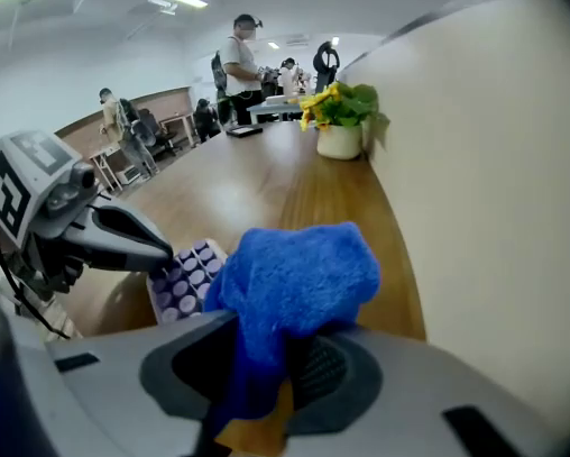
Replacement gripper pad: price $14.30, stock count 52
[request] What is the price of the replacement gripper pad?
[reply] $14.30
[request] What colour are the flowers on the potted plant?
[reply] The flowers are yellow.
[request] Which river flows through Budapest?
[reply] The Danube
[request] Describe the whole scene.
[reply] A gripper holds a fuzzy towel above a wooden table, with another robotic gripper to the left beside a container of round purple items. A potted plant stands further along the table next to a pale wall or panel. In the background, several people are standing in a bright room with desks and equipment.
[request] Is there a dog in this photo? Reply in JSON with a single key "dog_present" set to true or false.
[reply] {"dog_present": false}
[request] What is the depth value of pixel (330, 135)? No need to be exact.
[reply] Roughly 36 cm
